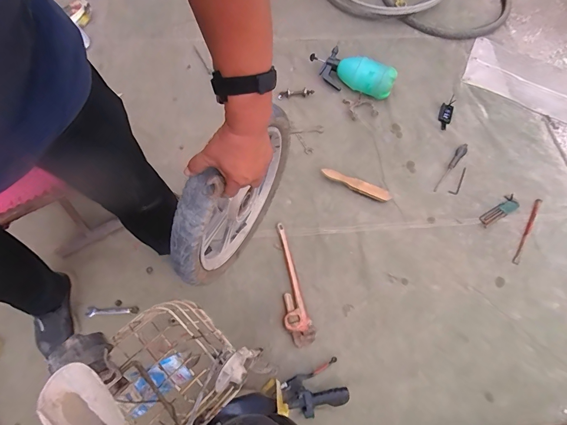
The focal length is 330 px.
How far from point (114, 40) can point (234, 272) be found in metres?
1.073

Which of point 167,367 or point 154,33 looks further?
point 154,33

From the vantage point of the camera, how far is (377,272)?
1.076 m

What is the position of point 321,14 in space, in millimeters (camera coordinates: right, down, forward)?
(173, -915, 1525)

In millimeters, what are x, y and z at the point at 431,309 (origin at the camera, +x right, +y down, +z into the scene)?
(466, 305, 1040)

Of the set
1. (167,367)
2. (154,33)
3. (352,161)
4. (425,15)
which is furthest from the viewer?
(425,15)

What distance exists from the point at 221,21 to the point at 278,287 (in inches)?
33.17

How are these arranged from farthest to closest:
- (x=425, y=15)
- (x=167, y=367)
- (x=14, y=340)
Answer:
(x=425, y=15) → (x=14, y=340) → (x=167, y=367)

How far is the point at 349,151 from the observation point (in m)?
1.275

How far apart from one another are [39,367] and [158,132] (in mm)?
864

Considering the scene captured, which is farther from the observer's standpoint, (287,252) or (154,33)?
(154,33)

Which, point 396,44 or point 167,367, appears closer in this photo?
point 167,367

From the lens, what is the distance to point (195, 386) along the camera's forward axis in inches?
21.87

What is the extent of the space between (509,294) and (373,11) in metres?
1.284

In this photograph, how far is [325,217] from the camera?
1.156 m

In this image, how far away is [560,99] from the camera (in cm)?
130.5

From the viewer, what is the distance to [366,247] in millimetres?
1117

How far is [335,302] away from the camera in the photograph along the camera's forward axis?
1.049m

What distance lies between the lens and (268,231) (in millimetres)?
1124

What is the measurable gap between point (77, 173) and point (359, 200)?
0.881 metres

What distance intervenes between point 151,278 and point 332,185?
687 millimetres

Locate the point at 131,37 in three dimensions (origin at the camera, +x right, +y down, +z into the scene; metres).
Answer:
(-0.628, -0.721, 1.367)

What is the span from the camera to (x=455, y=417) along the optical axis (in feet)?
3.088
